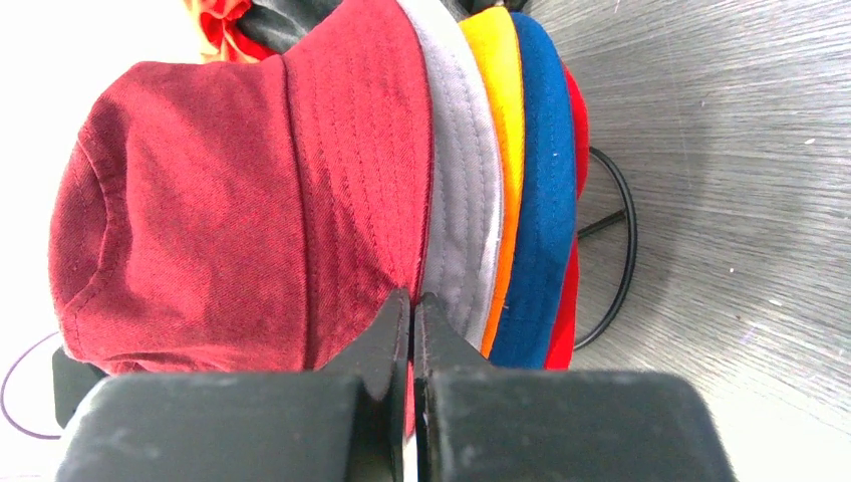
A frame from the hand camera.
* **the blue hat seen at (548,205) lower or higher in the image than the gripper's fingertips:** higher
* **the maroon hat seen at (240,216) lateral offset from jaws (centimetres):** left by 5.9
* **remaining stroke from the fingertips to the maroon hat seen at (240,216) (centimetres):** 2.1
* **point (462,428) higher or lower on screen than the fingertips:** lower
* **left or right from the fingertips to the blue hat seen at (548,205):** right
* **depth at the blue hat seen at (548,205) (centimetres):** 15.1
